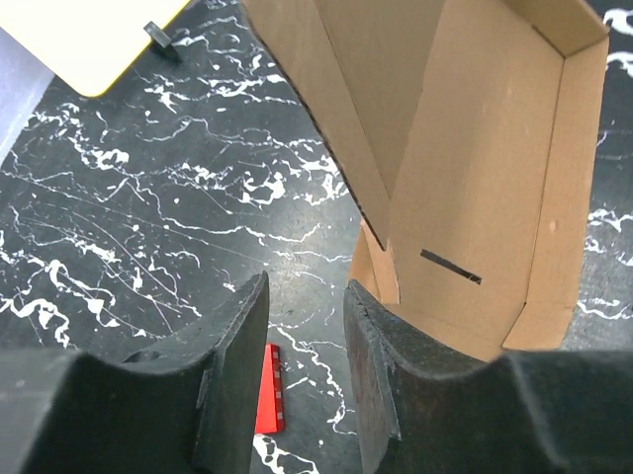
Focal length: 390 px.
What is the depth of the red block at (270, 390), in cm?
25.4
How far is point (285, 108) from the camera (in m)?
0.36
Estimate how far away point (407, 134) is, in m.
0.19
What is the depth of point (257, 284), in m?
0.14
